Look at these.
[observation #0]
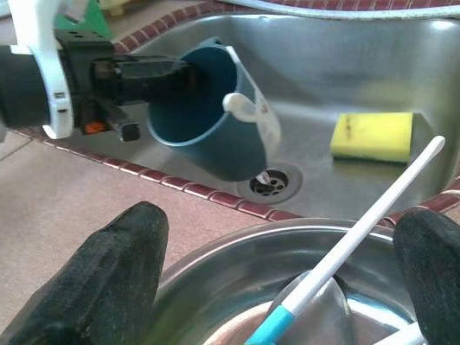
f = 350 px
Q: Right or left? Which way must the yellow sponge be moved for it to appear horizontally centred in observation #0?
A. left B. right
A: A. left
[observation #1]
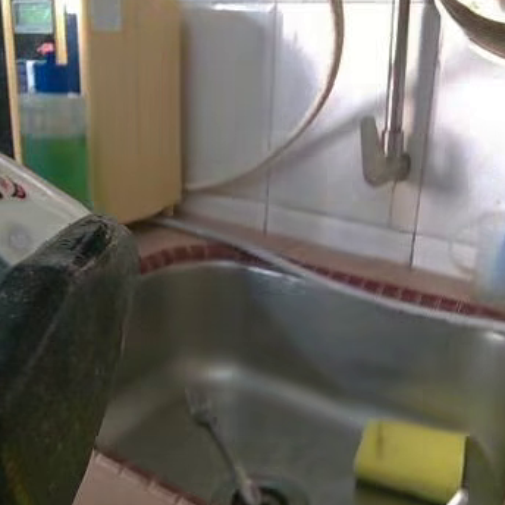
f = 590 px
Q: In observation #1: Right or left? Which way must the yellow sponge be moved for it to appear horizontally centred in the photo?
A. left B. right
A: A. left
